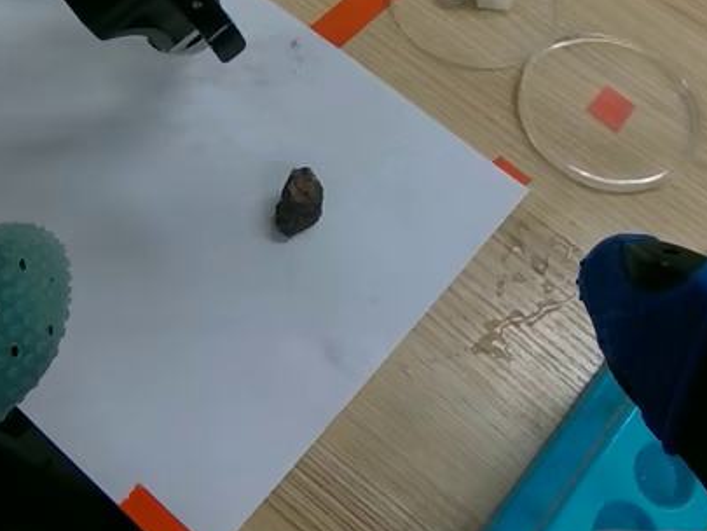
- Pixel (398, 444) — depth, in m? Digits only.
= 0.267
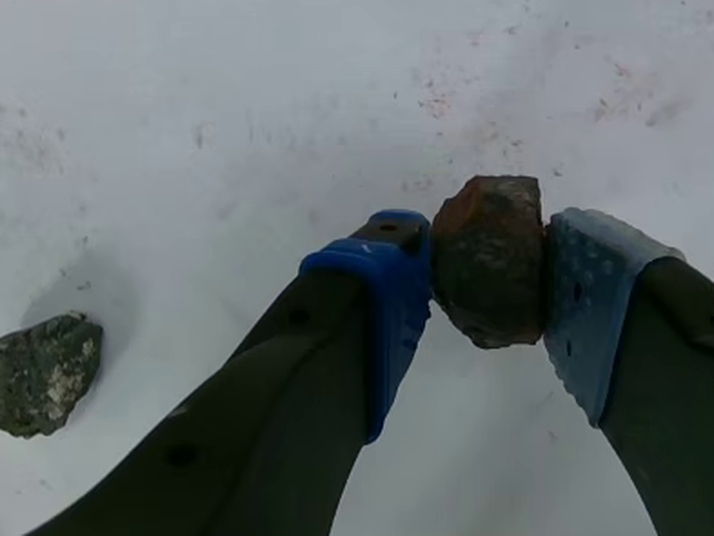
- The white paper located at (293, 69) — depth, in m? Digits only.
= 0.128
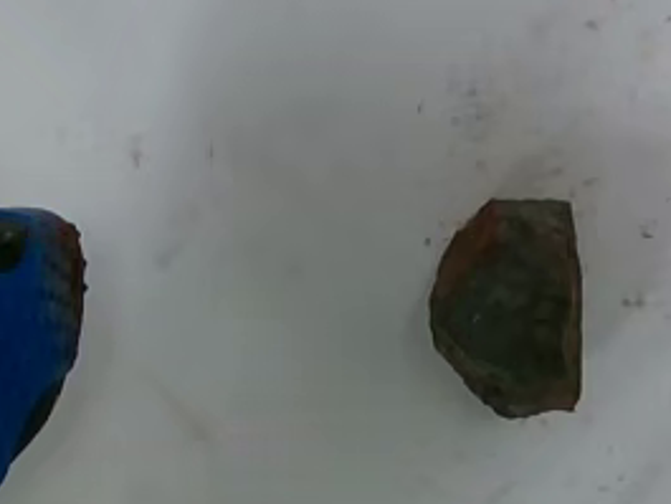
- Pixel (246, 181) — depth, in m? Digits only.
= 0.132
